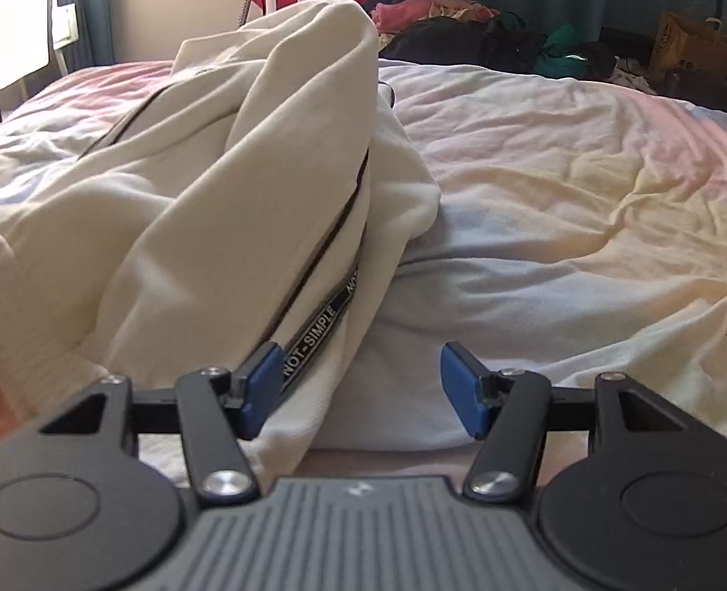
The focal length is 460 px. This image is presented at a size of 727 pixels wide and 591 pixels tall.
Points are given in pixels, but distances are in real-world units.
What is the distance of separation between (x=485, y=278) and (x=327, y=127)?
0.138 metres

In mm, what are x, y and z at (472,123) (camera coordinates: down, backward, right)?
(-195, -486, 125)

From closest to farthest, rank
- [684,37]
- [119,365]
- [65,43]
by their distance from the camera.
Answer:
[119,365], [684,37], [65,43]

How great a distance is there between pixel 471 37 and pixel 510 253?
907mm

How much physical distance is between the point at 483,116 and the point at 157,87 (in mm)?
450

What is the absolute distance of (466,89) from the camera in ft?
1.835

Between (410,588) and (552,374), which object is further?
(552,374)

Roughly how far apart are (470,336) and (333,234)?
0.098m

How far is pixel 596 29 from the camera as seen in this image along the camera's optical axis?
1286 millimetres

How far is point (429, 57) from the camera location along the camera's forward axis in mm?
1020

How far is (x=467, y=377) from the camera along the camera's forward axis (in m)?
0.106

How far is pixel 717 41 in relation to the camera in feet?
3.326

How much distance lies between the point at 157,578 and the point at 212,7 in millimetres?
1884

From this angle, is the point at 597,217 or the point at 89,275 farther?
the point at 597,217

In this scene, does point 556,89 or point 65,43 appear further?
point 65,43

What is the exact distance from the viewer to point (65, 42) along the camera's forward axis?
130.6 cm

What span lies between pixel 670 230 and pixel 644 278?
3.77 inches

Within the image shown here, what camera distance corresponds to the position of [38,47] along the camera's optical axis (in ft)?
3.540

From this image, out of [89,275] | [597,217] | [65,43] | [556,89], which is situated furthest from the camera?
[65,43]

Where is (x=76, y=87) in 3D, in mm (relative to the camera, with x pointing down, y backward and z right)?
(-317, -566, -461)

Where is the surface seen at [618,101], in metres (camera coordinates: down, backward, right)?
(-0.273, -0.548, 0.375)

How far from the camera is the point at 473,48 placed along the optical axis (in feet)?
3.222

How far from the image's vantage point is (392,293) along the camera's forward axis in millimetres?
282
